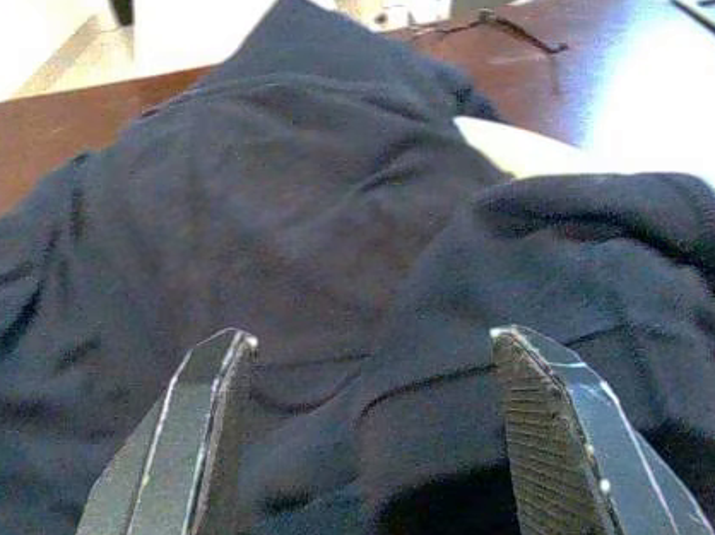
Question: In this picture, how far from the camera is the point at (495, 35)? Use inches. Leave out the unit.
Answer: 26

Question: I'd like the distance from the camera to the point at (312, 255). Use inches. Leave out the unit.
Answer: 11

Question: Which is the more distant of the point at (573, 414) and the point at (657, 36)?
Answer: point at (657, 36)

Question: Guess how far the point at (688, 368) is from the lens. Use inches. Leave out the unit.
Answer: 5

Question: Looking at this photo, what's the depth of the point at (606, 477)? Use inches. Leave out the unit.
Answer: 3

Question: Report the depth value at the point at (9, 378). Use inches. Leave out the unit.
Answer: 11

